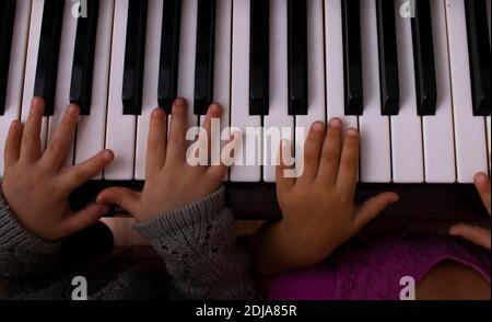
| the grey knitted sleeve seen at (201, 250) z-depth | 48.8 cm |
| the spot at pixel (418, 54) depth value | 48.2 cm |
| 3D dist the grey knitted sleeve seen at (201, 250) to the spot at pixel (483, 176) | 19.5 cm |
